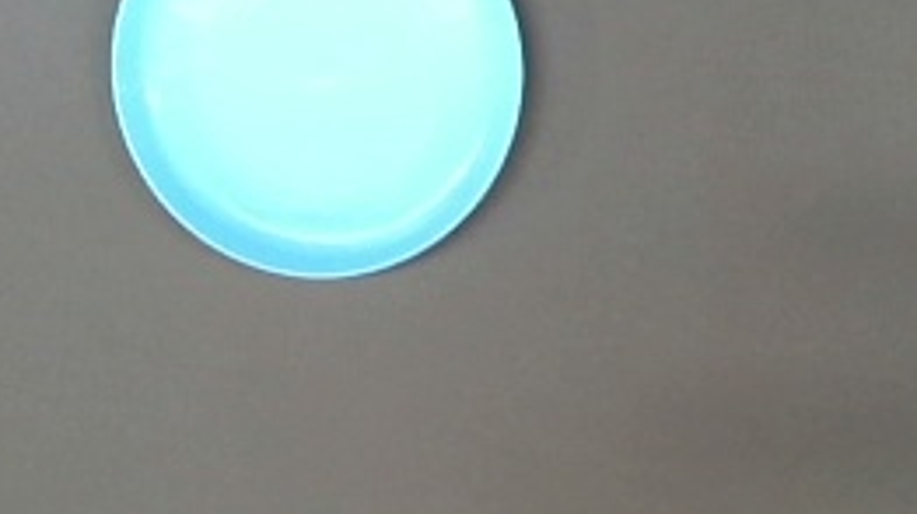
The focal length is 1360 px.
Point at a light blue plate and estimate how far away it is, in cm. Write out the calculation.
Position in the image: (320, 71)
Opposite edges: (113, 69), (523, 69)
Size in pixels = 523 − 113 = 410 px
True size ≈ 18.5 cm
Depth = focal length × true size / size in pixels = 1360 × 18.5 / 410 = 61.4 cm
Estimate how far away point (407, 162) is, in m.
0.623
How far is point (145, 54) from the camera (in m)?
0.614
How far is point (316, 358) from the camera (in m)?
0.647
